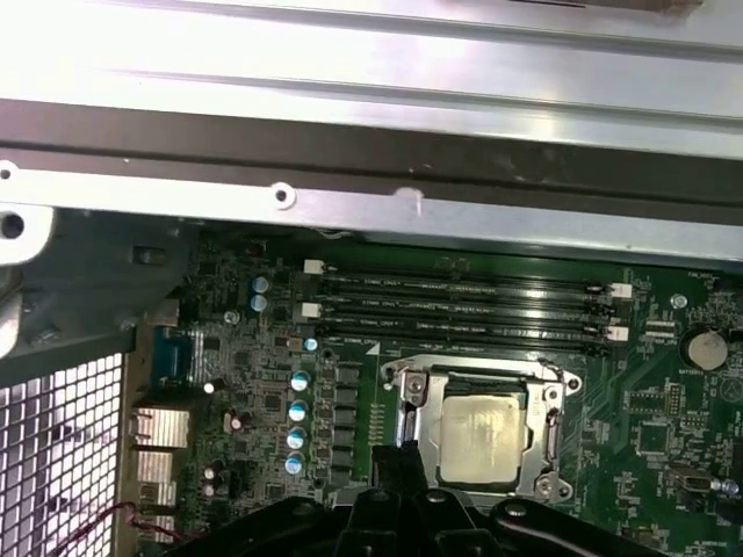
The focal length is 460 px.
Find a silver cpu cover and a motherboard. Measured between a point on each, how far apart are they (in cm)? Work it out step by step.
Silver cpu cover: at (483, 417), depth ≈ 22.6 cm
Motherboard: at (569, 385), depth ≈ 23.5 cm
Gap across the image ≈ 4.8 cm
Depth gap = 23.5 - 22.6 = 0.9 cm
Total distance = √(gap across the image² + depth gap²) = √(4.8² + 0.9²) = 4.9 cm
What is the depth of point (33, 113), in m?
0.080
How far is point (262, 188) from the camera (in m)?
0.083
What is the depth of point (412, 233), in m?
0.084
